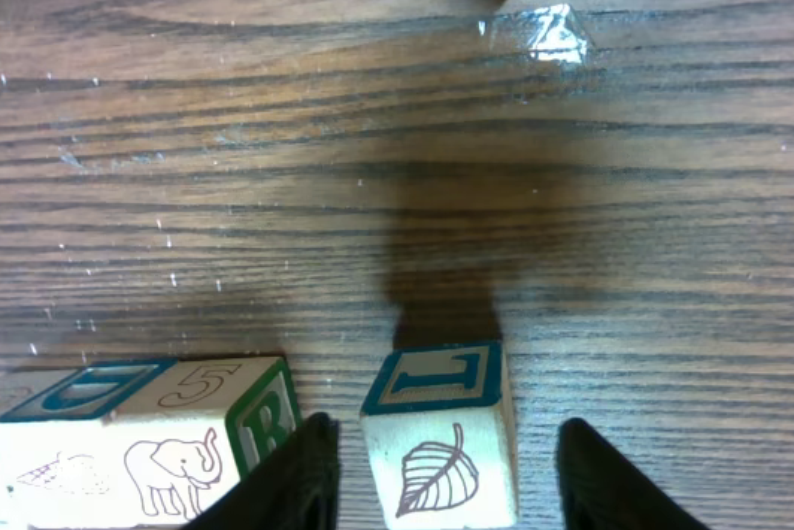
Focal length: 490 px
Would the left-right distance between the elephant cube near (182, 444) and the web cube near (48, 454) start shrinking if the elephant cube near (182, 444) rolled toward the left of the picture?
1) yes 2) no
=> 1)
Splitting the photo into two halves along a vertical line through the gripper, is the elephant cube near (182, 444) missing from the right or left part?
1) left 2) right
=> 2)
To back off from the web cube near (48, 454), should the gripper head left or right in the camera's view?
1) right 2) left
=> 1)
